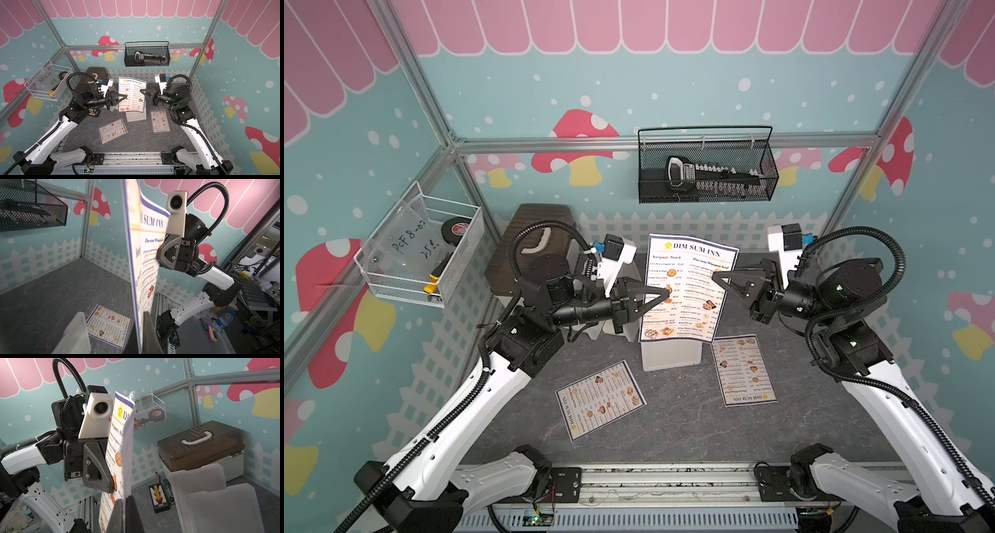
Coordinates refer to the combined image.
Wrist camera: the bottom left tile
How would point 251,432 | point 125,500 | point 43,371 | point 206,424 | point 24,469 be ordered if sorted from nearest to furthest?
point 125,500 → point 24,469 → point 43,371 → point 251,432 → point 206,424

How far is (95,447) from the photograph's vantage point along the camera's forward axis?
8.65 inches

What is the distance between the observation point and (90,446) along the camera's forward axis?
22.0cm

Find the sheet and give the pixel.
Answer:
(122, 447)

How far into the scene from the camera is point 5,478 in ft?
1.297

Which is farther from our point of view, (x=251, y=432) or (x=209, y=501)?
(x=251, y=432)

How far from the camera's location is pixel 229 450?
664 millimetres

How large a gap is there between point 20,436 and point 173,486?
0.712 m

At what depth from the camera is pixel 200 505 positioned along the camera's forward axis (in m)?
0.432

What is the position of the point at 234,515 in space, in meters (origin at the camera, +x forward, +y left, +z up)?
(0.433, -0.244, -0.167)

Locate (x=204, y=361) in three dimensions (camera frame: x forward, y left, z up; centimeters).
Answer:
(71.2, -31.2, 38.7)

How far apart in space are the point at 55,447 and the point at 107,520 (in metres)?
0.217

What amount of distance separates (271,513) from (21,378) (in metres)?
1.082

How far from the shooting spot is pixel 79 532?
523mm

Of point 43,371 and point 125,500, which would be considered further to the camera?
point 43,371

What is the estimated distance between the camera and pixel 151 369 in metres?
0.741

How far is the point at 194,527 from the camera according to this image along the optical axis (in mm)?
443

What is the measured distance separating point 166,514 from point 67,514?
0.399 m
